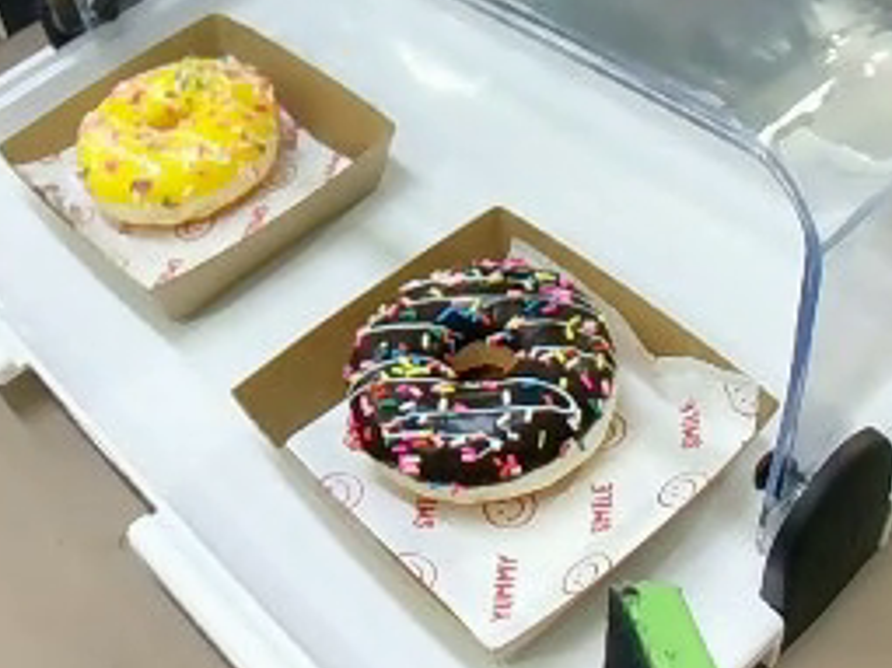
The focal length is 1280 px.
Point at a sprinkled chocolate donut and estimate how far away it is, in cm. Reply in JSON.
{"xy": [477, 382], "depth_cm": 40.9}
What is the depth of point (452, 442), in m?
0.394
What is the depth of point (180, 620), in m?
0.423
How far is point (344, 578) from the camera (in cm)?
41.3
